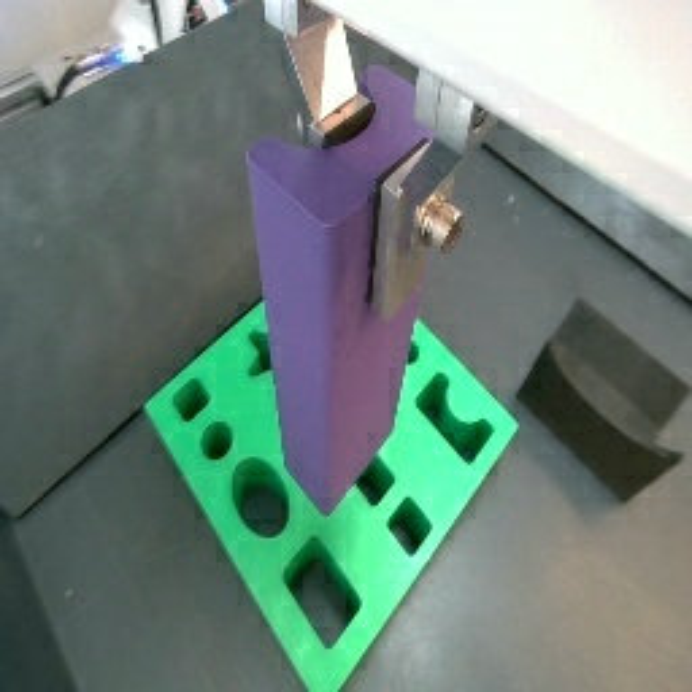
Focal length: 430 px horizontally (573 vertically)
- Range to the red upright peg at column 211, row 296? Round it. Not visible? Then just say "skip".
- skip
- Estimate the camera's range to the spot at column 485, row 377. A rough figure will do.
- Depth: 441 millimetres.
- In this picture, how far from the camera is the spot at column 331, row 141? A rough figure will do.
- Close to 132 millimetres.
- Find a tall purple column and give the pixel. Not visible? Then just say "skip".
- column 331, row 314
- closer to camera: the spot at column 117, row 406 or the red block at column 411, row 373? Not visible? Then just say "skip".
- skip
- What depth would a depth sensor at the camera report for the green board at column 266, row 541? A rough figure will do. Not visible? Then just say "skip".
- Approximately 314 millimetres.
